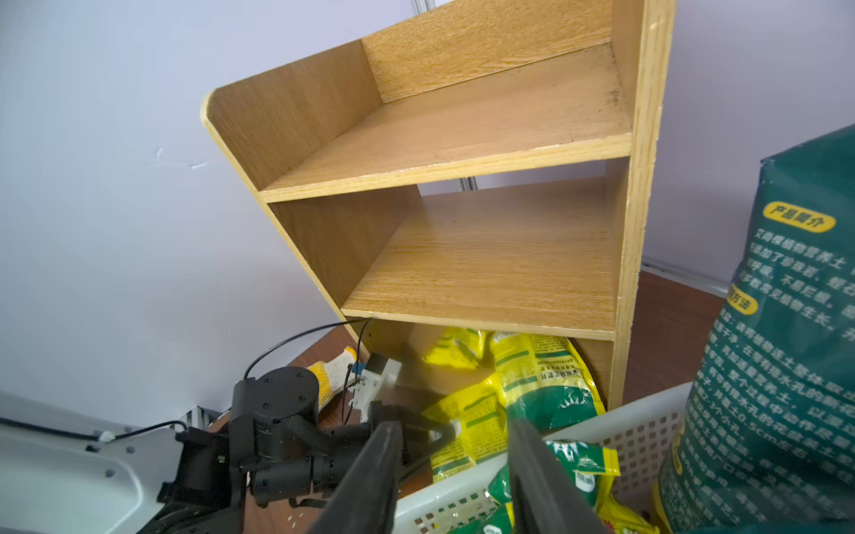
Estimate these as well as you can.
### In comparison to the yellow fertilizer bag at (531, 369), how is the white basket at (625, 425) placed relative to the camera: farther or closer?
Closer.

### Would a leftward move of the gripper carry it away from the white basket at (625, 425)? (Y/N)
Y.

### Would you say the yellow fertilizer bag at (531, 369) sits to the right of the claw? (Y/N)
Y.

